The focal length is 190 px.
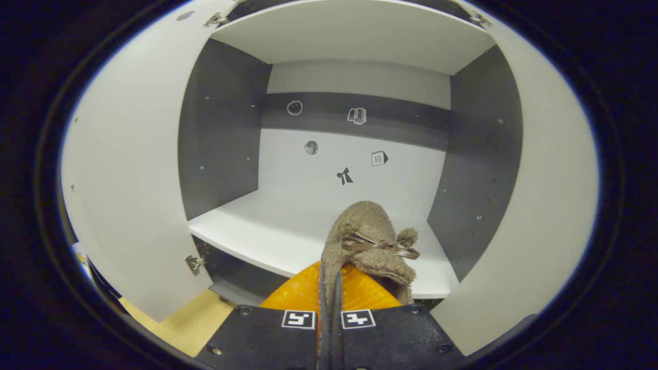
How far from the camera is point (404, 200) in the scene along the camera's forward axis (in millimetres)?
422

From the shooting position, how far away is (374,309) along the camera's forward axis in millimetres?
64

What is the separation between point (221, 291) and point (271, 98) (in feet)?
1.902

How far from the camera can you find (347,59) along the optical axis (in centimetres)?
35.2

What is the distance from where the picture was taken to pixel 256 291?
1.084 ft

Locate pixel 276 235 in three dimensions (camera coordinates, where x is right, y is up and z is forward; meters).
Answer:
(-0.092, -0.100, 0.298)

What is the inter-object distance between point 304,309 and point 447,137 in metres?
0.446

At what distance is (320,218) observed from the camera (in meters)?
0.389

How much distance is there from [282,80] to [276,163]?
27.1 cm

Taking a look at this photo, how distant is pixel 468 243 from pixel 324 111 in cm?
43.1

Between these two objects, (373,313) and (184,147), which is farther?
(184,147)

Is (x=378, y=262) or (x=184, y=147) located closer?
(x=378, y=262)

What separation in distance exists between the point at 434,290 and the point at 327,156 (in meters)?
0.392

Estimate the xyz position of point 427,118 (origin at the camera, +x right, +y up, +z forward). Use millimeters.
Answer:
(228, 175, 351)

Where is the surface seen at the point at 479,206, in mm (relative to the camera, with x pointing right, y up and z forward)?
(212, -32, 187)

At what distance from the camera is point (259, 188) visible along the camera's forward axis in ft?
1.730

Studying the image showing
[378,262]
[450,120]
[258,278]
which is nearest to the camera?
[378,262]

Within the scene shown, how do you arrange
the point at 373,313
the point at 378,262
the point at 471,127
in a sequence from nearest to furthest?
1. the point at 373,313
2. the point at 378,262
3. the point at 471,127

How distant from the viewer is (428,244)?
0.985ft

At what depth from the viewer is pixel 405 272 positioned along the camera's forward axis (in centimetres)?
11.9

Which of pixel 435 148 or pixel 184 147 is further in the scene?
pixel 435 148

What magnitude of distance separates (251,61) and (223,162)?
298 mm

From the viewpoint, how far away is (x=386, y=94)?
0.362 metres
